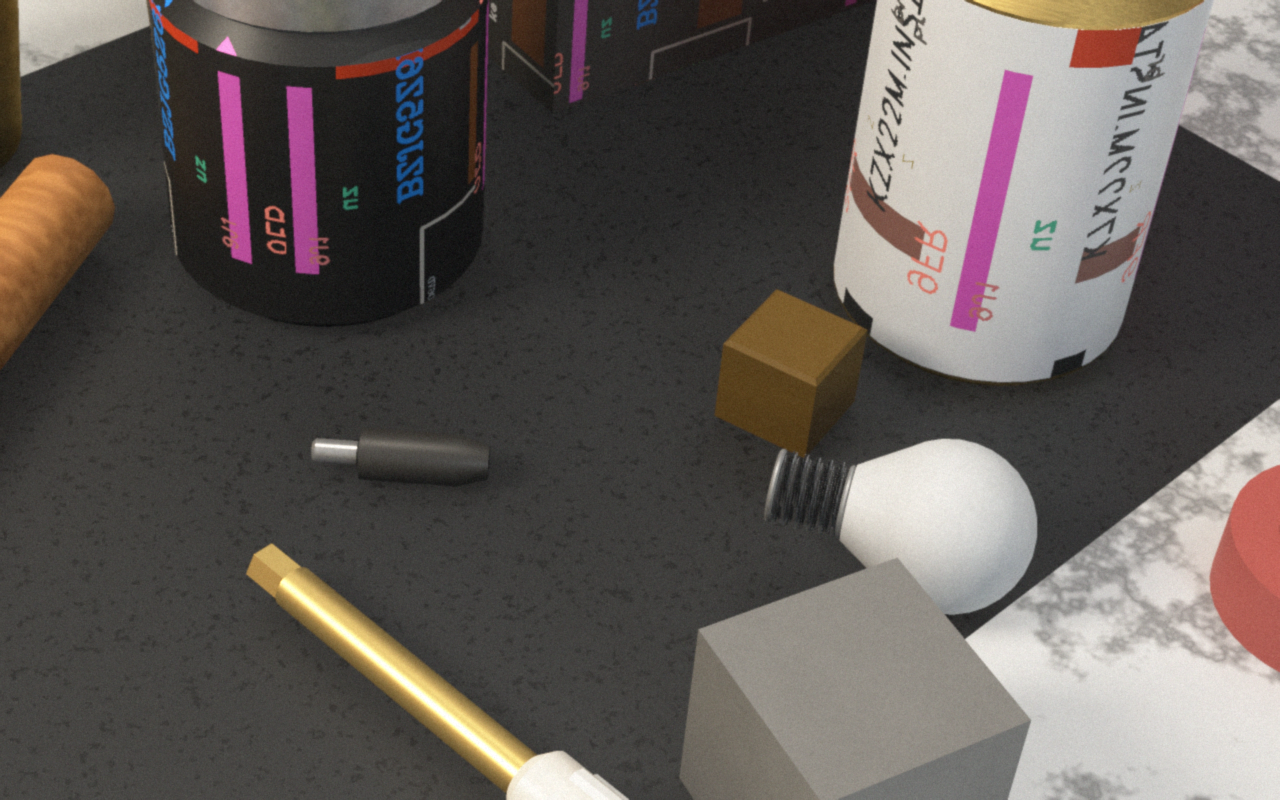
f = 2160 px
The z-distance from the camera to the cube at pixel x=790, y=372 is 49.2 cm.
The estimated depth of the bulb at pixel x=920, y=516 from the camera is 44.9 cm.
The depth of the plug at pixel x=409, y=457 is 48.3 cm.
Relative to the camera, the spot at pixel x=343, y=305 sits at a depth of 51.7 cm.
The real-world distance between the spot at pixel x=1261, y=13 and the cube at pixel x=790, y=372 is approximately 26.4 cm.
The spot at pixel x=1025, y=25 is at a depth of 45.7 cm.
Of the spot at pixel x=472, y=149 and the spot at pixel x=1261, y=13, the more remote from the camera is the spot at pixel x=1261, y=13.
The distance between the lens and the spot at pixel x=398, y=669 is 43.2 cm.
